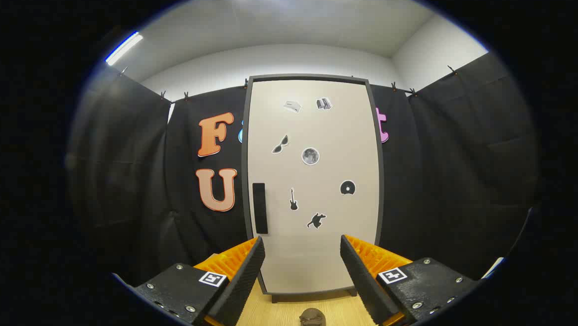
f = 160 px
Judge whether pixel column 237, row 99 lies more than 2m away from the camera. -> No.
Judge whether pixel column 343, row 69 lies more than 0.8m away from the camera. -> Yes.
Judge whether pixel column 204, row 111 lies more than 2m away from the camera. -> No.
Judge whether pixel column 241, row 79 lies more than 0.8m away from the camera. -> Yes.
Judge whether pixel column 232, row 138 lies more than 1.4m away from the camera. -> No.
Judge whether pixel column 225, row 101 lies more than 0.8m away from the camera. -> Yes.
